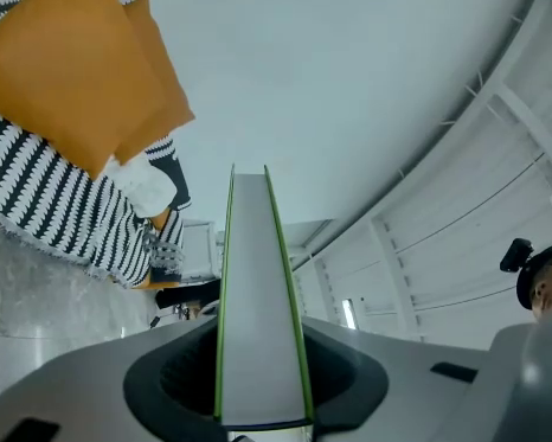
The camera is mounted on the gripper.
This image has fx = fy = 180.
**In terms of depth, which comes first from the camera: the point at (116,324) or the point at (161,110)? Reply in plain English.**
Of the point at (116,324) and the point at (161,110), nearest the camera position is the point at (161,110).

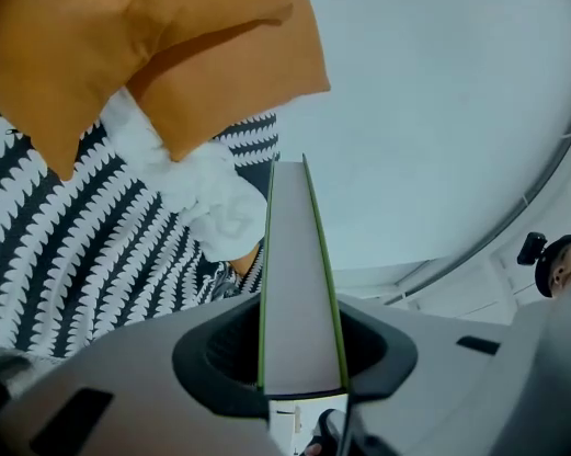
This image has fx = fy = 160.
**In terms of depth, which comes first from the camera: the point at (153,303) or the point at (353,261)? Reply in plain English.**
Of the point at (153,303) and the point at (353,261), nearest the camera position is the point at (153,303).

